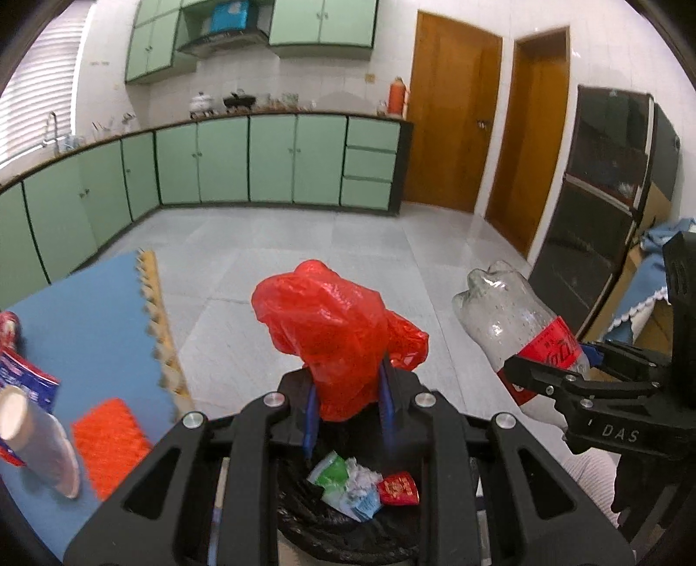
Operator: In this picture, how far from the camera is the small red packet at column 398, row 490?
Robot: 43.5 cm
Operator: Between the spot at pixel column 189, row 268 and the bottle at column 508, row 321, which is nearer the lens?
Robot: the bottle at column 508, row 321
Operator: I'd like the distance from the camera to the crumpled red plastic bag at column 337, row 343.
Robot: 9.0 cm
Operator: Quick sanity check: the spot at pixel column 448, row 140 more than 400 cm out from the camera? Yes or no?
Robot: no
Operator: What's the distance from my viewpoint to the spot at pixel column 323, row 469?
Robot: 47.6 cm
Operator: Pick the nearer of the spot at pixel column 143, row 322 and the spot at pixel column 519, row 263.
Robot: the spot at pixel column 143, row 322
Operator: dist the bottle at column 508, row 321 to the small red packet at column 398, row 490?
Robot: 49.8 cm
